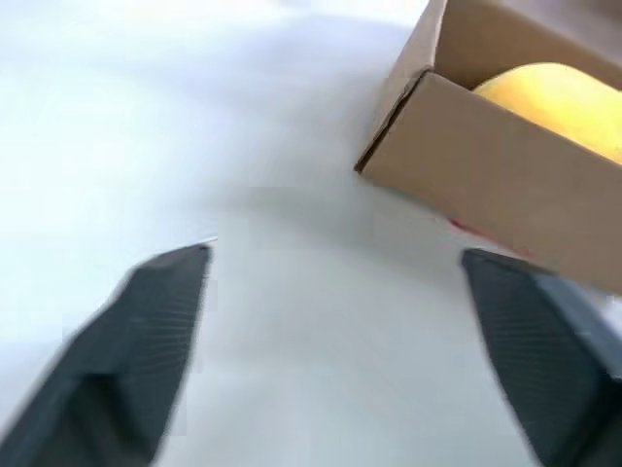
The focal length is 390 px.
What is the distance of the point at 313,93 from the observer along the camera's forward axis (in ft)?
0.643

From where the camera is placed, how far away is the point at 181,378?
78 mm

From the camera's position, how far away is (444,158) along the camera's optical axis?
0.148 meters

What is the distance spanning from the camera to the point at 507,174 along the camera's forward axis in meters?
0.143

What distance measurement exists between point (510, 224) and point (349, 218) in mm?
70

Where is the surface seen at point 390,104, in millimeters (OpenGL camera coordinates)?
(32, 51, -153)

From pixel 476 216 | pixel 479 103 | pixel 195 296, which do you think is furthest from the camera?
pixel 476 216

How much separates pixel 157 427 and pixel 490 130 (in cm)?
12.9

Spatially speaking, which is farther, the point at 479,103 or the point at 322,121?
the point at 322,121

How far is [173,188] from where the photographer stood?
0.491 feet

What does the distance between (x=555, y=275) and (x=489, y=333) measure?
0.77 inches

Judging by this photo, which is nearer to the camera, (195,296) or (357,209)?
(195,296)

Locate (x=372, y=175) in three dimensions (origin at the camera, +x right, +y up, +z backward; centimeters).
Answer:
(2.8, 2.7, -17.6)

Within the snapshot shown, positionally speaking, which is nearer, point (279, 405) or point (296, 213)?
point (279, 405)

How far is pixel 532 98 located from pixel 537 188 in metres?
0.041

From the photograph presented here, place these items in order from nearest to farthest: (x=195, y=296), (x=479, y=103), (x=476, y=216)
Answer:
(x=195, y=296) → (x=479, y=103) → (x=476, y=216)

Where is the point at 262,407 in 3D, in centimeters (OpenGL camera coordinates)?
(-1.3, -4.9, -10.8)

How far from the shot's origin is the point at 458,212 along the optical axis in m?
0.173

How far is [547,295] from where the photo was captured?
68 mm

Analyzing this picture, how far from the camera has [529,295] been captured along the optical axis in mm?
72

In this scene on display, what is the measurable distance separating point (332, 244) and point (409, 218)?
0.132 ft

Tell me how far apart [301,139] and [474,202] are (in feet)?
0.268

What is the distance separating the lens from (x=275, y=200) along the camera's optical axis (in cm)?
15.9
